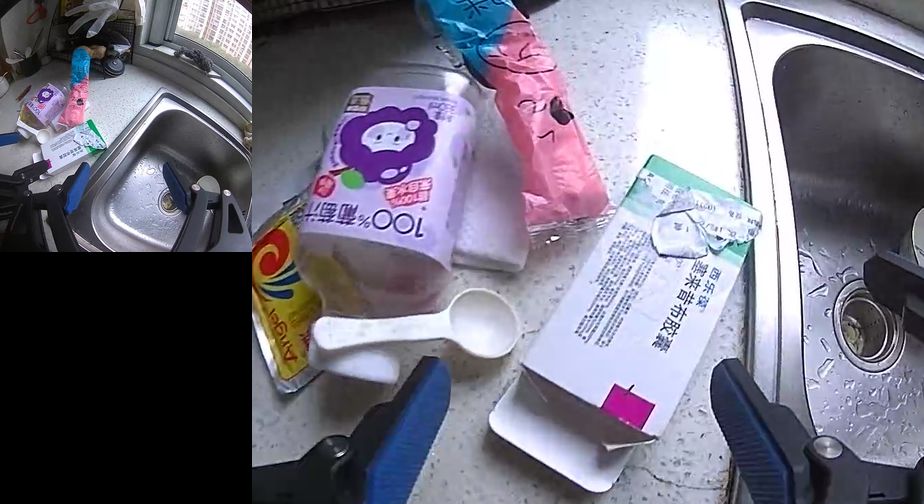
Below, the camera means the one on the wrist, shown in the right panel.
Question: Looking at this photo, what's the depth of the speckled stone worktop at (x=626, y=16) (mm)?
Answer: Depth: 266 millimetres.

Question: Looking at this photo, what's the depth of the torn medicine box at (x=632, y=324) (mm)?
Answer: Depth: 146 millimetres.

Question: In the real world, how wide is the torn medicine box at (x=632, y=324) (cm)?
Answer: It's about 5.4 centimetres across.

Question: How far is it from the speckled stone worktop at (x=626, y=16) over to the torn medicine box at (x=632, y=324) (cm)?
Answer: They're about 22.8 centimetres apart.

